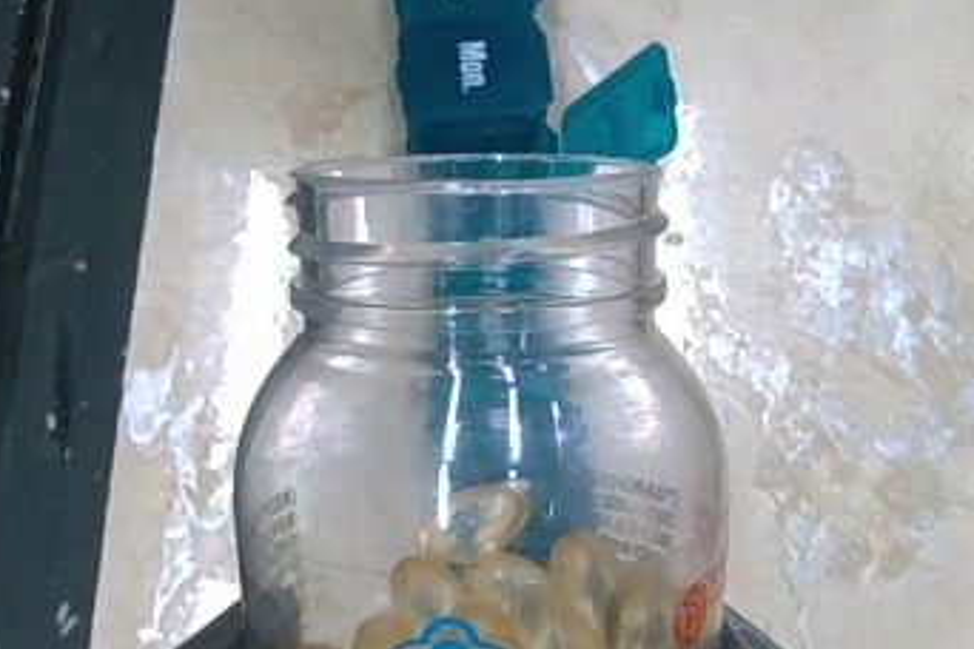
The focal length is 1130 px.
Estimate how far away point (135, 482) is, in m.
0.292
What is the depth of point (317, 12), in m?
0.321
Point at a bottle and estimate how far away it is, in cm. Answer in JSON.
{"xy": [482, 491], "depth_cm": 9.7}
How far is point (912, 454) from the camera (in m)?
0.299
